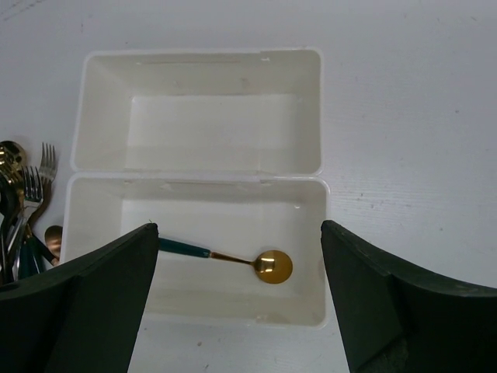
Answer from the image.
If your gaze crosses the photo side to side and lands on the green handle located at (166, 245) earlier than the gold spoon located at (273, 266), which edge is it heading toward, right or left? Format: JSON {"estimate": "right"}
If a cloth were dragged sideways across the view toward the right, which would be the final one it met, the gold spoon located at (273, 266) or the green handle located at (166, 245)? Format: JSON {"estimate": "the gold spoon"}
